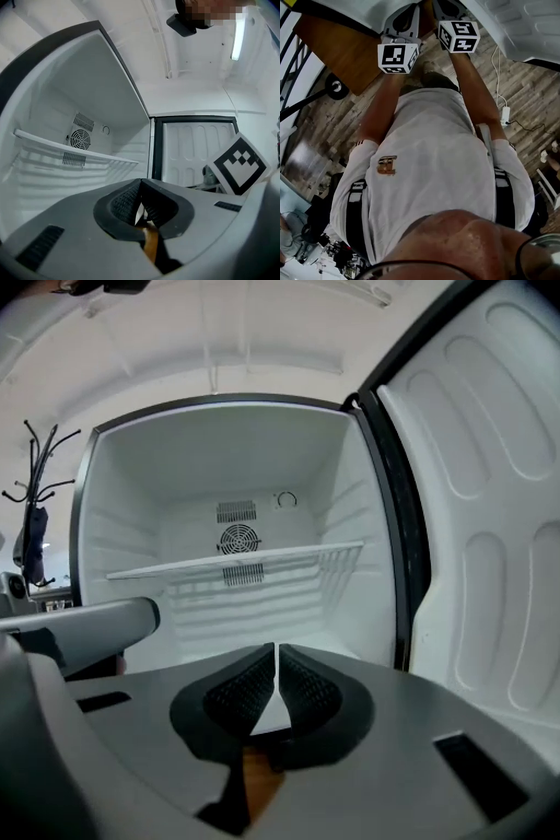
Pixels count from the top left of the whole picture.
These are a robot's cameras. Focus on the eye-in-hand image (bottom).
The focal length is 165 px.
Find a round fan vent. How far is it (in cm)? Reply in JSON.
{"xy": [236, 539], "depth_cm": 37.1}
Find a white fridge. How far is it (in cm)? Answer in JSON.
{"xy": [242, 488], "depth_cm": 37.7}
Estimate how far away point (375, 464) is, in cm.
19.3
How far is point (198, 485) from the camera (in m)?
0.336
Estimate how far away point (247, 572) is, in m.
0.374
